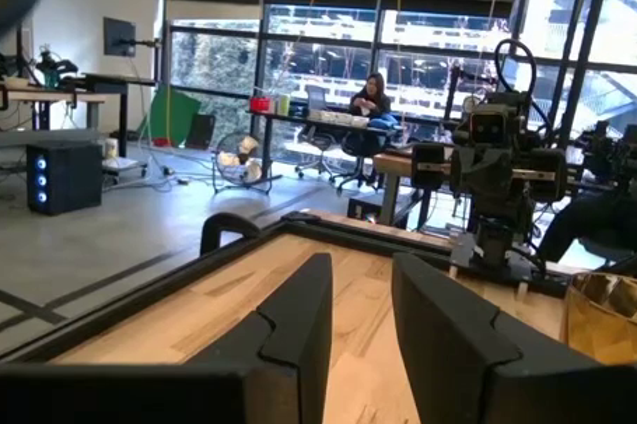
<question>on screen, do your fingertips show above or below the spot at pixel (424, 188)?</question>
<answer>below</answer>
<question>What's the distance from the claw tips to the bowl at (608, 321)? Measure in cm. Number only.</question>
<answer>24.2</answer>
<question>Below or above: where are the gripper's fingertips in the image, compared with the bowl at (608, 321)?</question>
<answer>above</answer>
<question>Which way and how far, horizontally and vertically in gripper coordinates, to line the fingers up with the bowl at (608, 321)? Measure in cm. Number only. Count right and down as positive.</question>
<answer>[16.4, 11.0]</answer>
